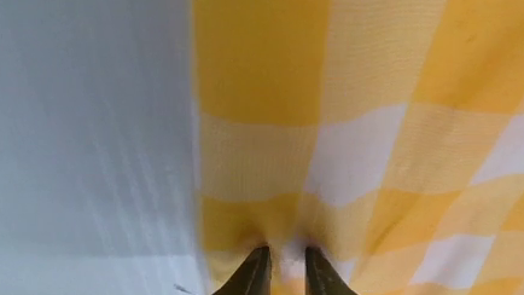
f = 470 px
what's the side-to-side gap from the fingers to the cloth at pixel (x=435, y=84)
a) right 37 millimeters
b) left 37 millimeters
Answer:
a
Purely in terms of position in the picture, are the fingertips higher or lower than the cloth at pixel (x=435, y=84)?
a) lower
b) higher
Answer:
a
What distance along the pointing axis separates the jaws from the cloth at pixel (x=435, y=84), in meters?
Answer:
0.011 meters
